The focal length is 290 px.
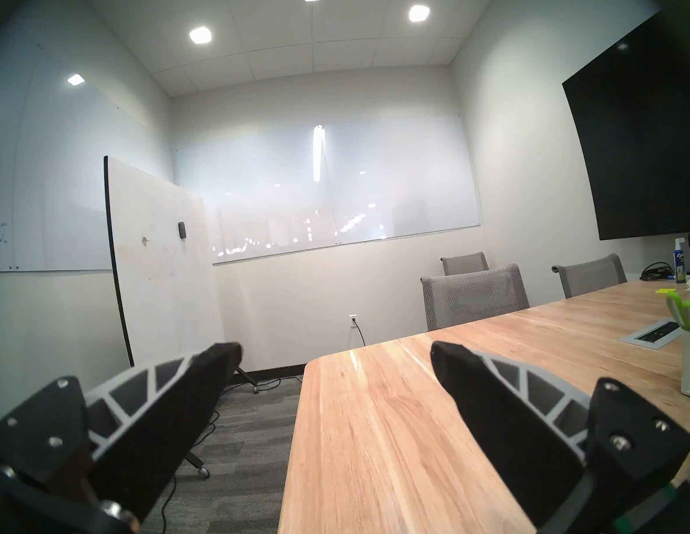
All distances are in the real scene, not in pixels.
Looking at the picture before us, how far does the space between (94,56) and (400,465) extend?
8.661ft

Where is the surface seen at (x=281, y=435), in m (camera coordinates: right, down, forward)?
(-0.407, 1.088, 1.726)

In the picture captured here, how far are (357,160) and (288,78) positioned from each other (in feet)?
3.703

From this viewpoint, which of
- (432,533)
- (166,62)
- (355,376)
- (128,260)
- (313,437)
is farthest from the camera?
(166,62)

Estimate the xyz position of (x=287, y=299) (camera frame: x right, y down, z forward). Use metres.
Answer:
(-0.551, 0.307, 2.704)

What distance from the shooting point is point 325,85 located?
277.1cm

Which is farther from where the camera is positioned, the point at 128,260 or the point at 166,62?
the point at 166,62

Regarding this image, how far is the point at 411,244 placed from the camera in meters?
2.789

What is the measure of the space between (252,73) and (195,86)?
597 mm

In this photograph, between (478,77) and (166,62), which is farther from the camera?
(478,77)

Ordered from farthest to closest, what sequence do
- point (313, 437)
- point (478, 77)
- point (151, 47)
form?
point (478, 77) → point (151, 47) → point (313, 437)

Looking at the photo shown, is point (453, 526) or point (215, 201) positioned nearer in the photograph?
point (453, 526)

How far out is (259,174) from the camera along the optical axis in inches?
106.56

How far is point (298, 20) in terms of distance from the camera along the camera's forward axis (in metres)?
2.044

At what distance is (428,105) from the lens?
111.83 inches

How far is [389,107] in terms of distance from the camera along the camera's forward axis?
9.223ft

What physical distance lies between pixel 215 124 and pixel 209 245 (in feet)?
4.122

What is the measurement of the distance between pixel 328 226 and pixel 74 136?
6.722 feet

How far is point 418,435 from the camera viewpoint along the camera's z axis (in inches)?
16.74

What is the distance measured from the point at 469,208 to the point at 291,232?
1.794m

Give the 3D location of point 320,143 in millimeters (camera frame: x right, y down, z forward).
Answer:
(-236, -1216, 2754)

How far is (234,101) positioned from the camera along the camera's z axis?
2704mm

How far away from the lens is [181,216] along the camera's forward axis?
6.748ft
